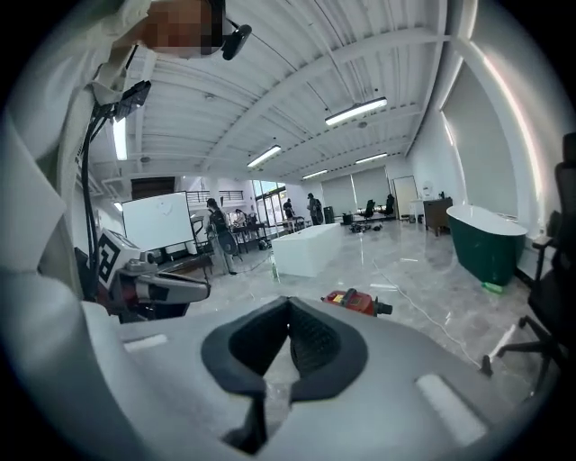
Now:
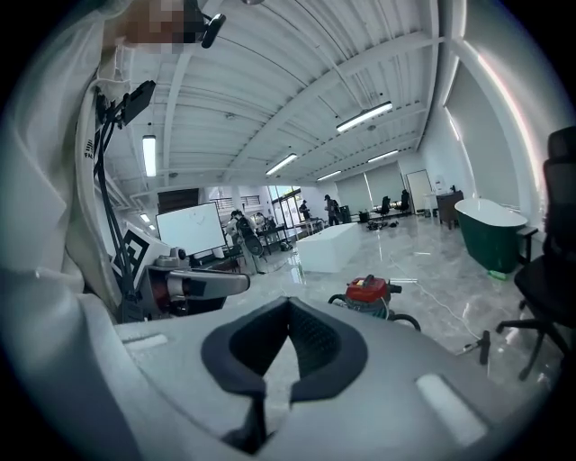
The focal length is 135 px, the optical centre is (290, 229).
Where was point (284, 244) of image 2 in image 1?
[263, 242]
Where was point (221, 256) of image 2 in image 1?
[194, 252]
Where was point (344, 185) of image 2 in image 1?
[329, 186]
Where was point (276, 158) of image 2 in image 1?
[259, 150]
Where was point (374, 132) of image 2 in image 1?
[365, 131]
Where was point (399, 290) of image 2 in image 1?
[388, 310]
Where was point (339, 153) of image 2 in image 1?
[327, 151]
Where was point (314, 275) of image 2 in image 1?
[290, 279]
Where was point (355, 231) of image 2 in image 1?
[336, 233]
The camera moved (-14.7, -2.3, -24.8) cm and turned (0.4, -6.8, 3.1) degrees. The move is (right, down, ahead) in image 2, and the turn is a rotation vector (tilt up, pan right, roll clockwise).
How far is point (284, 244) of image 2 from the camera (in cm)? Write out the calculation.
Same point in image 1: (263, 242)
Lens distortion: small
With the camera's turn undone = (263, 242) rotated by (-0.4, 6.8, -3.1) degrees = (280, 244)
Parallax in x = 280 - 284 = -4 px, too small to triangulate
Depth by eye ~ 464.5 cm
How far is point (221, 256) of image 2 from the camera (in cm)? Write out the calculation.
Same point in image 1: (194, 252)
Lens distortion: too large to triangulate
Depth by eye ~ 396.0 cm
